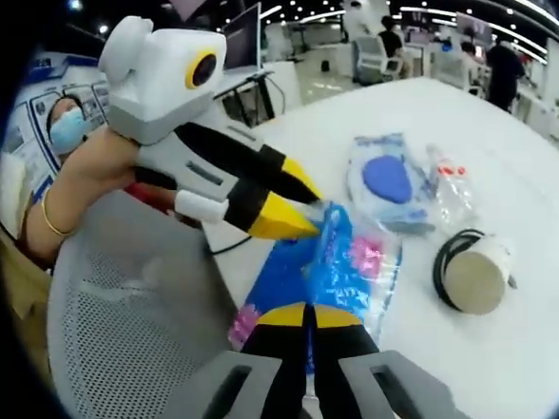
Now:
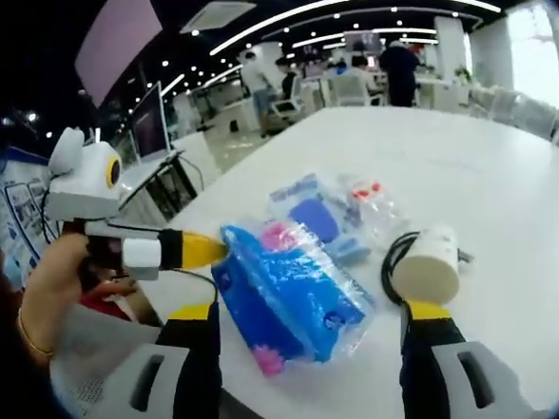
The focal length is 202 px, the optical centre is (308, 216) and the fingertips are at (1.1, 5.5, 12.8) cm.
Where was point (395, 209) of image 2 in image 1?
[471, 200]
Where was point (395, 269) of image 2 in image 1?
[454, 257]
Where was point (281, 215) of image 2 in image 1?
[361, 160]
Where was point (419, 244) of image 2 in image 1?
[485, 243]
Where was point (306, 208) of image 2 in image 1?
[386, 163]
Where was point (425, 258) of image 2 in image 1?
[486, 259]
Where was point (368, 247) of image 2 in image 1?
[434, 224]
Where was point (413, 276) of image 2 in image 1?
[466, 271]
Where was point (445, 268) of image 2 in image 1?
[498, 277]
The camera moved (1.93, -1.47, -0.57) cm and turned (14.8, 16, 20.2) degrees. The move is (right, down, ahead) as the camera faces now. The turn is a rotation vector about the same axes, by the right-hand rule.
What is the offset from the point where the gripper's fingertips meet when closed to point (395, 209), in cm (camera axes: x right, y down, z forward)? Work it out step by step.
Match in image 1: (471, 200)
Lens distortion: too large to triangulate
Estimated depth: about 25.6 cm
Right of the camera: about 11.9 cm
Down from the camera: about -0.9 cm
Offset = (right, down, depth) - fingertips = (11.9, -0.9, 25.6) - (1.1, 5.5, 12.8) = (10.8, -6.4, 12.8) cm
Between the fingers? no
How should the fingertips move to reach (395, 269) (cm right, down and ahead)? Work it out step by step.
Match in image 1: (454, 257)
Lens distortion: too large to triangulate
Estimated depth: about 18.3 cm
Right of the camera: about 8.6 cm
Down from the camera: about 5.3 cm
Offset = (right, down, depth) - fingertips = (8.6, 5.3, 18.3) - (1.1, 5.5, 12.8) = (7.5, -0.2, 5.5) cm
Between the fingers? no
